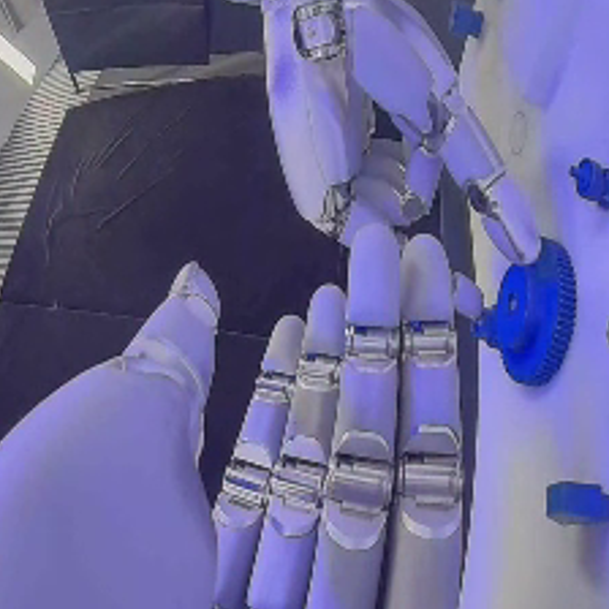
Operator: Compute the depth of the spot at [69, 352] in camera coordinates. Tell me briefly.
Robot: In this image, the depth of the spot at [69, 352] is roughly 80.2 cm.
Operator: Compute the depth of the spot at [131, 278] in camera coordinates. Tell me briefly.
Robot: In this image, the depth of the spot at [131, 278] is roughly 87.3 cm.
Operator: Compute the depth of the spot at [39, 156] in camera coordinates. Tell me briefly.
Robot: In this image, the depth of the spot at [39, 156] is roughly 127.6 cm.
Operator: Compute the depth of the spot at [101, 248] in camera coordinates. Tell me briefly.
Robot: In this image, the depth of the spot at [101, 248] is roughly 93.0 cm.
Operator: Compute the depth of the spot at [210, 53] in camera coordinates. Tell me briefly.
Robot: In this image, the depth of the spot at [210, 53] is roughly 121.9 cm.
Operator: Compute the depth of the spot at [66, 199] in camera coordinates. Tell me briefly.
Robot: In this image, the depth of the spot at [66, 199] is roughly 104.0 cm.
